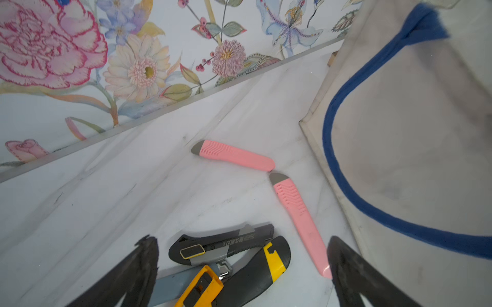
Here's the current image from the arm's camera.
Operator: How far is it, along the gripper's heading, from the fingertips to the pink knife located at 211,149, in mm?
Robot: The pink knife located at 211,149 is 226 millimetres ahead.
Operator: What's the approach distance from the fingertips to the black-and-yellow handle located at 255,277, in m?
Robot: That'd be 0.075 metres.
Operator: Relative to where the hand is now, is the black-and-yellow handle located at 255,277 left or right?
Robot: Pretty sure it's right.
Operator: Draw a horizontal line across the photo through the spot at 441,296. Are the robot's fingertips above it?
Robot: Yes.
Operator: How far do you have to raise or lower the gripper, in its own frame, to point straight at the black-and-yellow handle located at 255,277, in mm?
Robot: You'd move 166 millimetres down.
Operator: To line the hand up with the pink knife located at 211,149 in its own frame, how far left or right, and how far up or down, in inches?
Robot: It's 2.4 inches left and 2.3 inches down.
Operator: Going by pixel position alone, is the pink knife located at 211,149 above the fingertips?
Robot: Yes.
